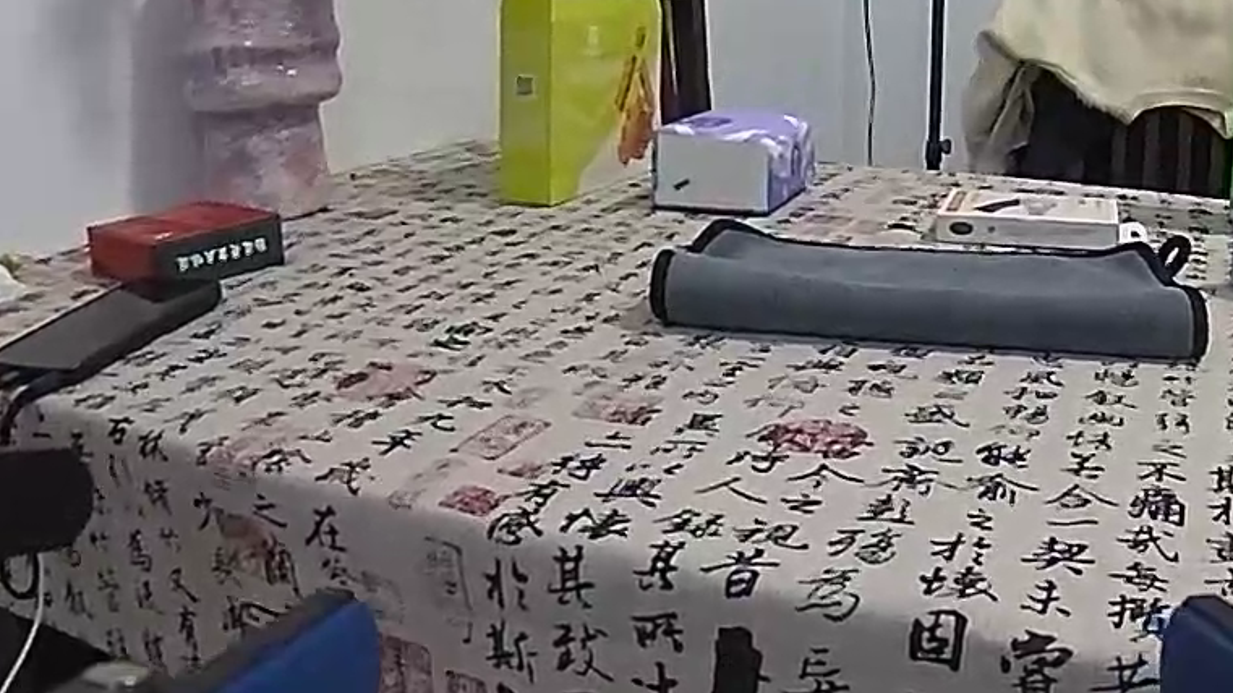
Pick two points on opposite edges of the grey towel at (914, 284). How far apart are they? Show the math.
Real size: about 29.1 cm
Edges: (654, 270), (1202, 301)
Apparent size = sqrt((1202 - 654)^2 + (301 - 270)^2) = 549 px
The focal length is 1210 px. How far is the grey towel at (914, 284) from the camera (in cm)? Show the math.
Depth = focal length * real size / apparent size = 1210 * 29.1 / 549 = 64.1 cm
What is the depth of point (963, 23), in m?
2.255
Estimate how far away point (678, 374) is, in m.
0.581
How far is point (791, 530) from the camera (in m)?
0.422
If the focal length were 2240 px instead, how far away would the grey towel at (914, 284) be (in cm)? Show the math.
Depth = focal length * real size / apparent size = 2240 * 29.1 / 549 = 118.7 cm
